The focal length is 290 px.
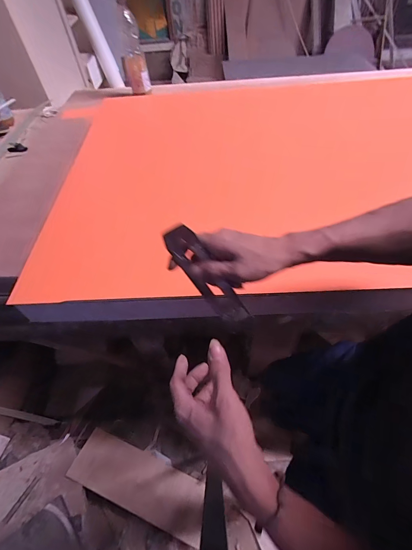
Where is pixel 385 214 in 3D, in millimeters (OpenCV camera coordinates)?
(229, -77, 367)

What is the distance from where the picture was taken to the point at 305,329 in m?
1.02

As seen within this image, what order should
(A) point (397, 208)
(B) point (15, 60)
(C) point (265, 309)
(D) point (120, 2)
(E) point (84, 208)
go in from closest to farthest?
1. (A) point (397, 208)
2. (C) point (265, 309)
3. (E) point (84, 208)
4. (D) point (120, 2)
5. (B) point (15, 60)

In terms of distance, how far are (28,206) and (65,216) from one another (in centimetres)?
29.6

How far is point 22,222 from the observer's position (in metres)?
0.81

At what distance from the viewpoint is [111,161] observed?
689mm

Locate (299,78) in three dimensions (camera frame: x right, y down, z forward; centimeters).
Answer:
(41.3, -86.0, 126.8)

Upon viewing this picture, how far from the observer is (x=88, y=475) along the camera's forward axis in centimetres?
107.5

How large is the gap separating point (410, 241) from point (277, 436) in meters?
1.14

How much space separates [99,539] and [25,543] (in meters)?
0.33

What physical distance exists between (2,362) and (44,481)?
2.473 ft

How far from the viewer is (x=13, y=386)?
1.54m

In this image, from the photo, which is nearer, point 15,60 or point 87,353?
point 87,353

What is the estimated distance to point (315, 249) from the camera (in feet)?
1.17

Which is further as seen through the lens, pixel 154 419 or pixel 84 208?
pixel 154 419

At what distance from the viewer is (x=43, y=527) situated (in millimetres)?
927

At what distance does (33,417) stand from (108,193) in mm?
1175

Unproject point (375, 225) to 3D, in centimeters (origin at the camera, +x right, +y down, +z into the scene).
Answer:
(21.5, -6.3, 36.5)

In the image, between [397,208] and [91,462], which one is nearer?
[397,208]

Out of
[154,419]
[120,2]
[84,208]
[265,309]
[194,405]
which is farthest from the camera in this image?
[154,419]

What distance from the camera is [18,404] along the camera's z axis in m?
1.54

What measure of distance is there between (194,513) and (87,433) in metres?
0.57

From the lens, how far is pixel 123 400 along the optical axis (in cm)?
135.3
